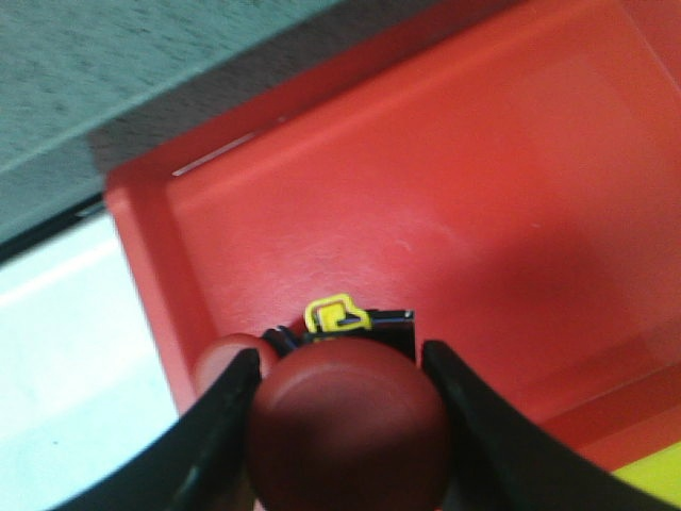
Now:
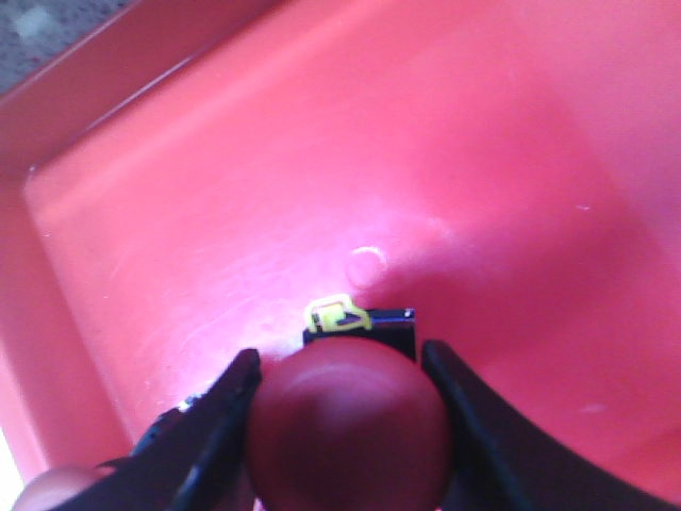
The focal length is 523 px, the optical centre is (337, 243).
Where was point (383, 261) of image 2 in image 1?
[409, 250]
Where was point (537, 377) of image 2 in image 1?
[501, 328]
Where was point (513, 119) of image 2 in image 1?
[495, 170]
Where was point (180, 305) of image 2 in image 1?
[270, 271]
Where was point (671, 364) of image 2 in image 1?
[582, 323]
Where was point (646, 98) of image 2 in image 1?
[575, 164]
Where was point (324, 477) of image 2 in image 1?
moved
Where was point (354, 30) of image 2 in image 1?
[400, 106]
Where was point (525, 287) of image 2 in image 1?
[497, 272]
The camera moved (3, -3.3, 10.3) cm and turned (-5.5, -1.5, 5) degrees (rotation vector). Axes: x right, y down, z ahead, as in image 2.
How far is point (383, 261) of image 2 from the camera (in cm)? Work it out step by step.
Match in image 1: (409, 250)
Lens distortion: small
With the camera's turn undone = (409, 250) rotated by (5.5, 1.5, -5) degrees = (421, 193)
Shift in y = 193 - 261 = -68 px
Pixels from centre = 193 - 243 = -50 px
Depth = (focal length * move down - pixels from centre * move ahead) / shift = (523 * (-3.3) - (-50) * 10.3) / (-68) = (-1725.9 - (-515)) / (-68) = -1210.9 / (-68) = 17.8 cm
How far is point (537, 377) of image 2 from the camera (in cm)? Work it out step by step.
Match in image 1: (501, 328)
Lens distortion: small
With the camera's turn undone = (501, 328) rotated by (5.5, 1.5, -5) degrees = (519, 263)
Shift in y = 263 - 377 = -114 px
Pixels from centre = 263 - 243 = 20 px
Depth = (focal length * move down - pixels from centre * move ahead) / shift = (523 * (-3.3) - 20 * 10.3) / (-114) = (-1725.9 - 206) / (-114) = -1931.9 / (-114) = 16.9 cm
